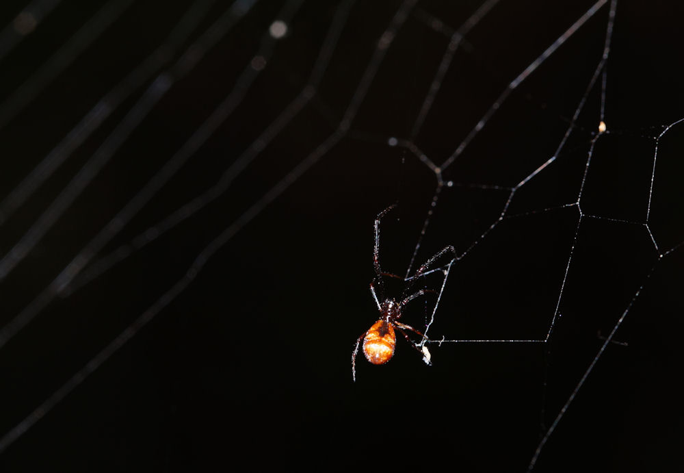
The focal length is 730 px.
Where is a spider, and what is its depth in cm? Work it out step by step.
Location: (391, 310)
Edges: (356, 380), (395, 206)
Apparent span = sqrt((395 - 356)**2 + (380 - 206)**2) = 178 px
Actual span ~ 1.5 cm
Distance = focal length * actual span / apparent span = 730 * 1.5 / 178 = 6.2 cm
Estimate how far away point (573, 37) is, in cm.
6.7
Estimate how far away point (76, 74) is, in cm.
5.9
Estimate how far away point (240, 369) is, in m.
0.078
